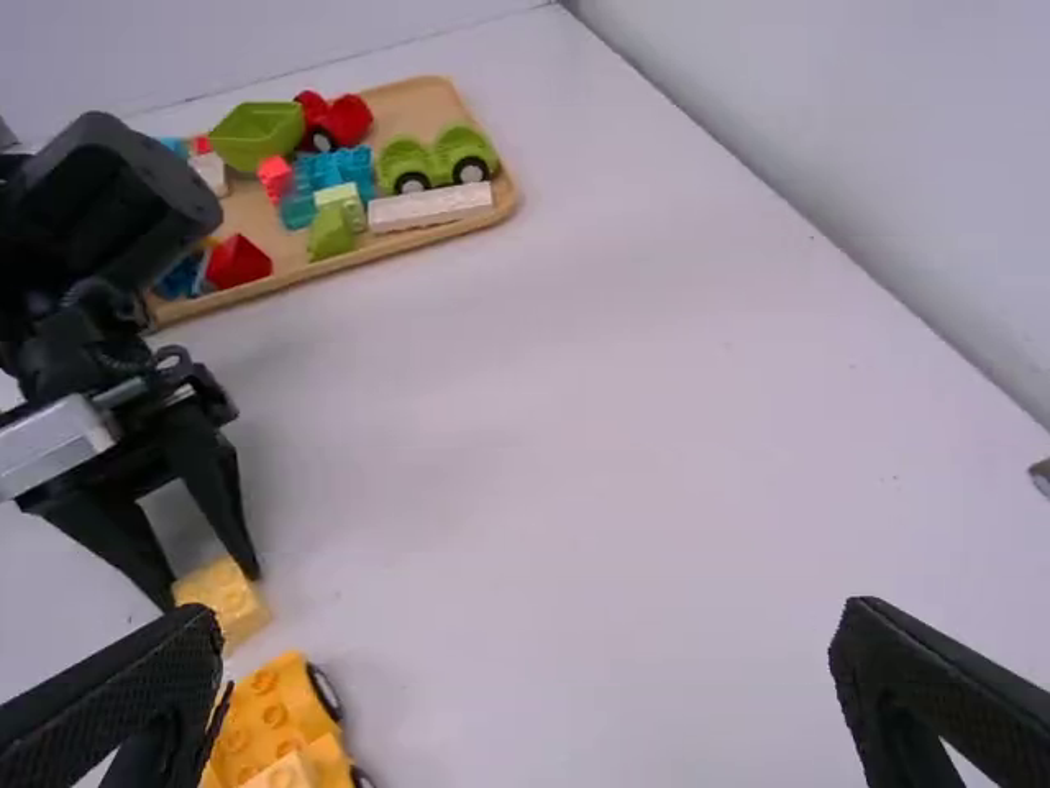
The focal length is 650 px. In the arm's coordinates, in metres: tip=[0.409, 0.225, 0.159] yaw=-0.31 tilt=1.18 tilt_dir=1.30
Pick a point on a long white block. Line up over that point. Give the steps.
Long white block: at (430, 207)
Where the gripper would land: below the picture
Offset right in the picture: about -0.092 m
Offset up in the picture: about 0.399 m
Picture right, in the arm's axes = (cos(yaw), sin(yaw)) = (cos(-0.31), sin(-0.31)) = (0.952, -0.305)
Picture up, in the arm's axes = (-sin(yaw), cos(yaw)) = (0.305, 0.952)
Move = offset right * picture right + offset up * picture up = -0.092 * (0.952, -0.305) + 0.399 * (0.305, 0.952) = (0.034, 0.408) m
Goal = tip + move = (0.409, 0.225) + (0.034, 0.408) = (0.443, 0.633) m
Length of the move = sqrt(0.034^2 + 0.408^2) = 0.409 m
Lined up before the move (within 0.02 m)? 0.409 >= 0.02, so no
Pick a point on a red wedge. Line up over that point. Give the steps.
Red wedge: at (238, 265)
Where the gripper would land: below the picture
Offset right in the picture: about -0.222 m
Offset up in the picture: about 0.335 m
Picture right, in the arm's axes = (cos(yaw), sin(yaw)) = (cos(-0.31), sin(-0.31)) = (0.952, -0.305)
Picture up, in the arm's axes = (-sin(yaw), cos(yaw)) = (0.305, 0.952)
Move = offset right * picture right + offset up * picture up = -0.222 * (0.952, -0.305) + 0.335 * (0.305, 0.952) = (-0.109, 0.387) m
Goal = tip + move = (0.409, 0.225) + (-0.109, 0.387) = (0.300, 0.612) m
Length of the move = sqrt((-0.109)^2 + 0.387^2) = 0.402 m
Lined up before the move (within 0.02 m)? 0.402 >= 0.02, so no
